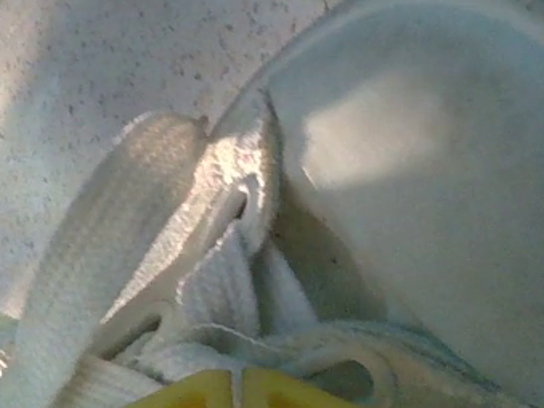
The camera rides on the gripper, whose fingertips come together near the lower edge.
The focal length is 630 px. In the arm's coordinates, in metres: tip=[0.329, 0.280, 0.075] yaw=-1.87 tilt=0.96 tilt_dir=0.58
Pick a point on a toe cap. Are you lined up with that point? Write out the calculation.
Toe cap: pixel (517, 148)
Where the gripper would land if it went straight down: (460, 344)
Gap right in the image ≈ 0.037 m
Gap up in the image ≈ 0.035 m
Image right, in the arm's axes = (cos(yaw), sin(yaw)) = (cos(-1.87), sin(-1.87)) = (-0.295, -0.956)
Image up, in the arm's axes = (-sin(yaw), cos(yaw)) = (0.956, -0.295)
Move = gap right × image right + gap up × image up = 0.037 × (-0.295, -0.956) + 0.035 × (0.956, -0.295) = (0.023, -0.046) m
New position = tip + move = (0.329, 0.280) + (0.023, -0.046) = (0.352, 0.234) m
Distance to move = √(0.023² + (-0.046)²) = 0.051 m
Lined up (within 0.02 m)? 0.051 ≥ 0.02, so no
